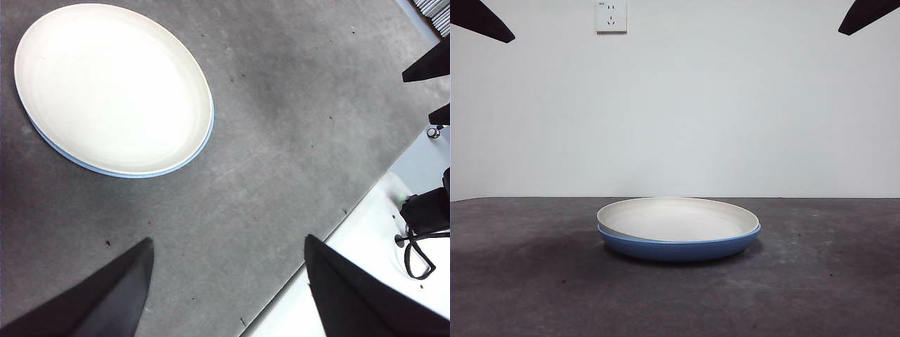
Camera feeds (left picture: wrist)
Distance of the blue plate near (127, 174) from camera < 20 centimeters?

no

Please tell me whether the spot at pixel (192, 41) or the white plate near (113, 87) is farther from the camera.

The spot at pixel (192, 41) is the more distant one.

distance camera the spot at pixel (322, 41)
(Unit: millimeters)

It's about 603 millimeters away.

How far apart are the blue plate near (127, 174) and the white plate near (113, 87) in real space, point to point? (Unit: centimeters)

Straight line: 11 centimeters.

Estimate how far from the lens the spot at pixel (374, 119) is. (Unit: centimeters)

Roughly 58 centimeters from the viewpoint.

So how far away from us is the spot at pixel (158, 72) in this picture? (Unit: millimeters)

Its depth is about 398 millimeters.

